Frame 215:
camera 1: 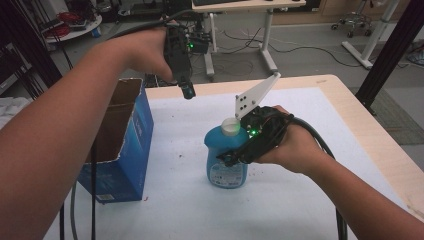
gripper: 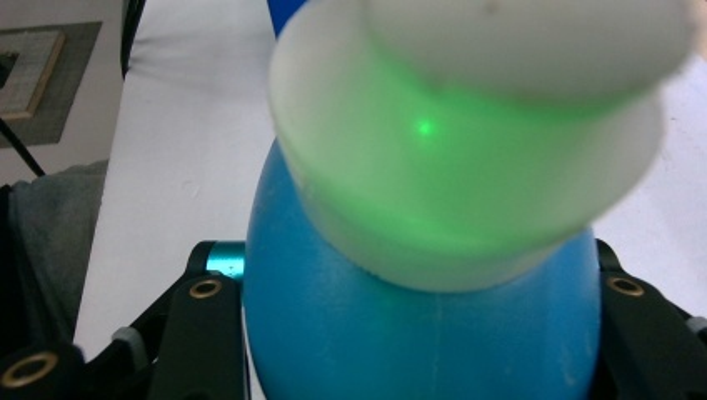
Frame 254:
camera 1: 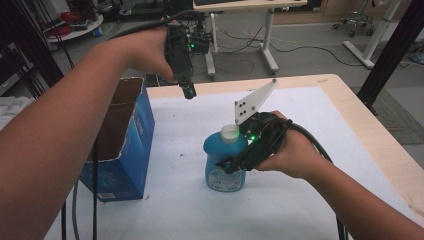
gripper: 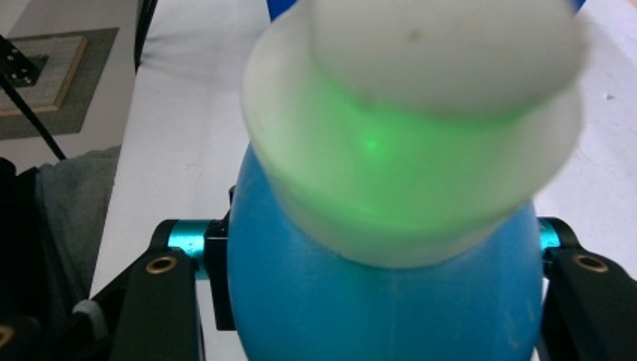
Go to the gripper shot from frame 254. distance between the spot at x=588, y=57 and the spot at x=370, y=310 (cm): 35.8
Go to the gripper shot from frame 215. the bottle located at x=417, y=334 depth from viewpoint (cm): 6.1
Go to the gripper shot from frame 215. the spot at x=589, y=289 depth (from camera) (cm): 7.2
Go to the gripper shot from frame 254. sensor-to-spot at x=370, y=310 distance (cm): 6.0
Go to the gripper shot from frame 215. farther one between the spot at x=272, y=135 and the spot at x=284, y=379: spot at x=272, y=135
